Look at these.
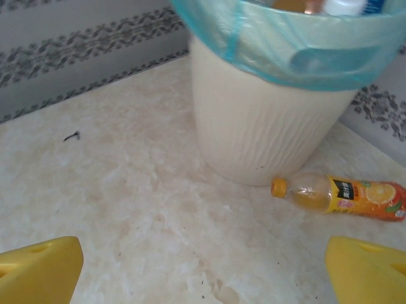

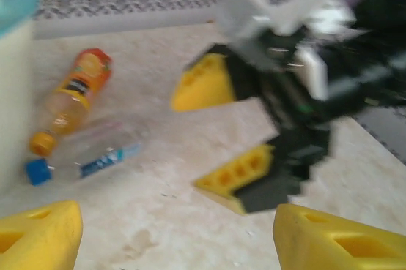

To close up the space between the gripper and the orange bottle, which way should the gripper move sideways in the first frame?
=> right
